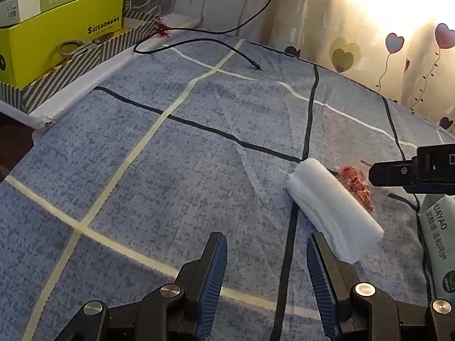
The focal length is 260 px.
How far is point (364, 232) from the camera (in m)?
0.210
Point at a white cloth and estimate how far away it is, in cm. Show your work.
Location: (350, 230)
Edge pixels: (314, 225), (350, 194)
Span in pixels = sqrt((350 - 314)**2 + (225 - 194)**2) = 48 px
True span ~ 4.3 cm
Depth = focal length * true span / span in pixels = 260 * 4.3 / 48 = 23.3 cm
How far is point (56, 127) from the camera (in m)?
0.214
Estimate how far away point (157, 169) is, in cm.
22.6
